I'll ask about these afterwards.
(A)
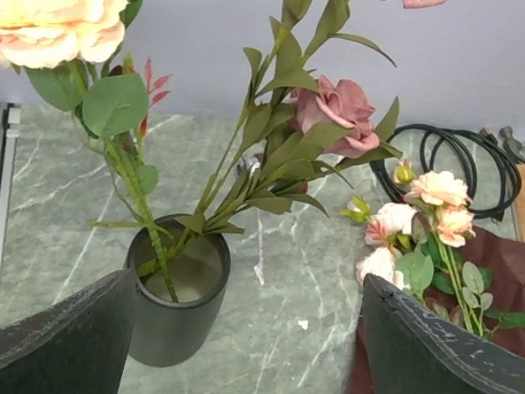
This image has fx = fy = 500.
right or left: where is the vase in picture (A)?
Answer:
left
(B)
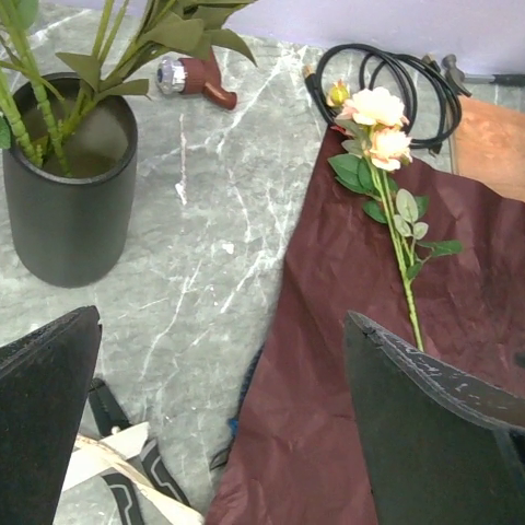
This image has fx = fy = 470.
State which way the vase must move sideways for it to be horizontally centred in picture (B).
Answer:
right
